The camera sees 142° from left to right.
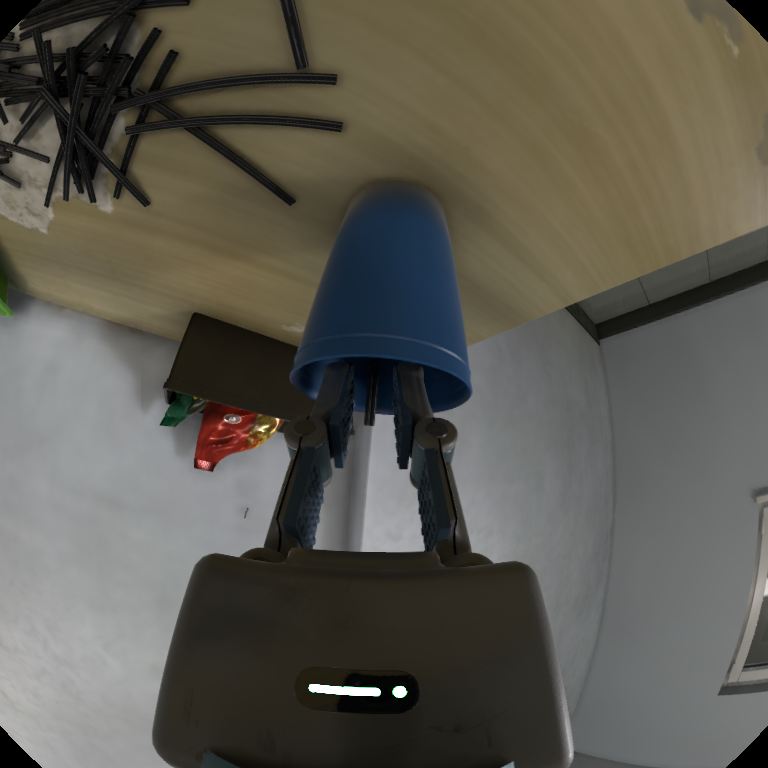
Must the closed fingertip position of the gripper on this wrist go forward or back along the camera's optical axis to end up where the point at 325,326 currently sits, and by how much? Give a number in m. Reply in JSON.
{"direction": "back", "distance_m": 0.022}

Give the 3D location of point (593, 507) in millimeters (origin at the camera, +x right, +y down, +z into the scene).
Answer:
(850, 501, 987)

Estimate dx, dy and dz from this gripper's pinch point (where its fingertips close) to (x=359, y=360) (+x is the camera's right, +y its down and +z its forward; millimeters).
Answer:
(-10, -22, 46)

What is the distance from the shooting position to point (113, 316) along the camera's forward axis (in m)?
0.310

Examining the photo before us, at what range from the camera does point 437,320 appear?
11.5 centimetres

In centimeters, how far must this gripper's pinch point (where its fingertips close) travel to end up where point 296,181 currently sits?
13.8

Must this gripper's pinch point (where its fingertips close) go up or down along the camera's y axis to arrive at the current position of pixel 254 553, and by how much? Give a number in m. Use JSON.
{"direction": "down", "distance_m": 0.033}

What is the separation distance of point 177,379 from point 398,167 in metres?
0.284

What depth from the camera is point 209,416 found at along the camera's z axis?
343 mm

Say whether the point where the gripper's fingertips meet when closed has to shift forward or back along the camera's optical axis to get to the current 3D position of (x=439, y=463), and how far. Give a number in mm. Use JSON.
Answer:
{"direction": "back", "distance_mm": 45}

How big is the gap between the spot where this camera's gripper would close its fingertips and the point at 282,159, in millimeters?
144

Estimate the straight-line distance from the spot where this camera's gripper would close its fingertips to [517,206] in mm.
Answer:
146

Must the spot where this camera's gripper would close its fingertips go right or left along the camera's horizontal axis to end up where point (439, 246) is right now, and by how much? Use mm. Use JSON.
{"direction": "right", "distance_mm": 31}

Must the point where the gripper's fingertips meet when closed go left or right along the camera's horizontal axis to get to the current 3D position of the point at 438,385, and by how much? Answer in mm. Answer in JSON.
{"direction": "right", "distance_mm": 34}

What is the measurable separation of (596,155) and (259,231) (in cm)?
22.2

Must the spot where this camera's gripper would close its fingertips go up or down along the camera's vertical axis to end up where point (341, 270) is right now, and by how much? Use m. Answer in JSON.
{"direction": "up", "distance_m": 0.056}

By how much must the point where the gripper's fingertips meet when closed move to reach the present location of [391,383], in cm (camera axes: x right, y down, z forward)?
(0.9, -0.8, 4.5)

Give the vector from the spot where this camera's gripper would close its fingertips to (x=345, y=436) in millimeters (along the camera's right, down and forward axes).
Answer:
(-10, 12, -19)

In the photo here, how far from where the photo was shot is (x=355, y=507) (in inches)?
18.49

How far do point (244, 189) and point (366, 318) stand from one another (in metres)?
0.137
